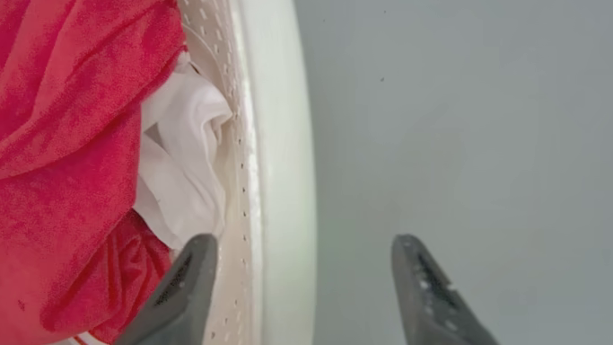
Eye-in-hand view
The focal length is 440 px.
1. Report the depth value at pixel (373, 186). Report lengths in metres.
It's 0.272 metres away.
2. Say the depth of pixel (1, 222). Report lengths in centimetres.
Maybe 20.1 centimetres.
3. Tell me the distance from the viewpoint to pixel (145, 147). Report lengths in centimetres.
That's 22.0 centimetres.
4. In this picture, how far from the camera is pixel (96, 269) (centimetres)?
Its depth is about 21.3 centimetres.
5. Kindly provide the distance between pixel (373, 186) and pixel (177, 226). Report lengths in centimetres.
11.9 centimetres or so.
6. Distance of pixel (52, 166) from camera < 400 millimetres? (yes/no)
yes
